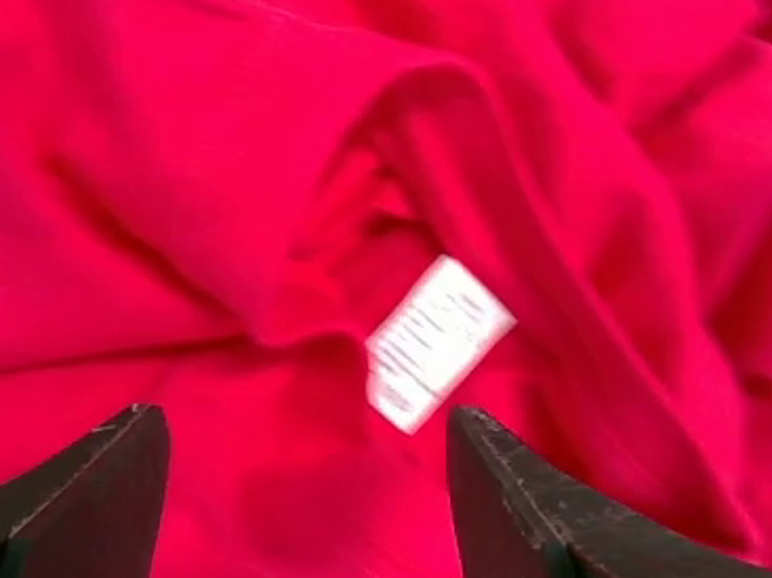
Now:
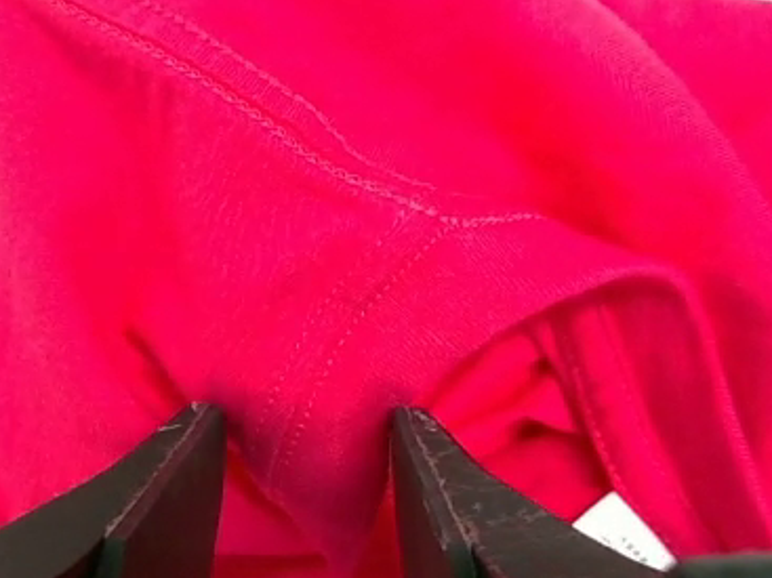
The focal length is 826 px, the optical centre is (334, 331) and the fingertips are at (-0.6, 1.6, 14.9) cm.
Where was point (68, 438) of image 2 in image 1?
[9, 255]
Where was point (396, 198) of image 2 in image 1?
[271, 9]
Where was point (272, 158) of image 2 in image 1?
out of view
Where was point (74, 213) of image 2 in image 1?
out of view
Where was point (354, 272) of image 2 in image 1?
[246, 72]
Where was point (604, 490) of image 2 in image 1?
[444, 258]
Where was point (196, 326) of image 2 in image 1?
[113, 140]
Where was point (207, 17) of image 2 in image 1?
out of view
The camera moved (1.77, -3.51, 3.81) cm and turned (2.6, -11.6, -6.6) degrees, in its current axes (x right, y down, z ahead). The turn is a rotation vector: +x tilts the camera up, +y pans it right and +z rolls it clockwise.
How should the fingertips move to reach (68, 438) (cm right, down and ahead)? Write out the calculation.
Same point in image 1: (9, 255)
Lens distortion: small
With the camera's turn undone = (9, 255) rotated by (-2.6, 11.6, 6.6) degrees = (199, 270)
Shift in y = 270 − 438 = -168 px
Pixels from centre = 270 − 331 = -61 px
Depth = (focal length × move down − pixels from centre × move ahead) ÷ shift = (826 × (-3.51) − (-61) × 3.81) ÷ (-168) = (-2899.26 − (-232.41)) ÷ (-168) = -2666.85 ÷ (-168) = 15.9 cm
Right of the camera = (x − centre x) × depth ÷ focal length = (68 − 334) × 15.9 ÷ 826 = -5.1 cm
Down from the camera = (y − centre y) × depth ÷ focal length = (438 − 331) × 15.9 ÷ 826 = 2.1 cm
Offset = (right, down, depth) − fingertips = (-5.1, 2.1, 15.9) − (-0.6, 1.6, 14.9) = (-4.5, 0.5, 1.0) cm
Between the fingers? maybe
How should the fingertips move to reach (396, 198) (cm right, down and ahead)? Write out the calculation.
Same point in image 1: (271, 9)
Lens distortion: small
With the camera's turn undone = (271, 9) rotated by (-2.6, 11.6, 6.6) degrees = (473, 53)
Shift in y = 53 − 198 = -145 px
Pixels from centre = 53 − 331 = -278 px
Depth = (focal length × move down − pixels from centre × move ahead) ÷ shift = (826 × (-3.51) − (-278) × 3.81) ÷ (-145) = (-2899.26 − (-1059.18)) ÷ (-145) = -1840.08 ÷ (-145) = 12.7 cm
Right of the camera = (x − centre x) × depth ÷ focal length = (396 − 334) × 12.7 ÷ 826 = 1.0 cm
Down from the camera = (y − centre y) × depth ÷ focal length = (198 − 331) × 12.7 ÷ 826 = -2.0 cm
Offset = (right, down, depth) − fingertips = (1.0, -2.0, 12.7) − (-0.6, 1.6, 14.9) = (1.6, -3.6, -2.2) cm
Between the fingers? no
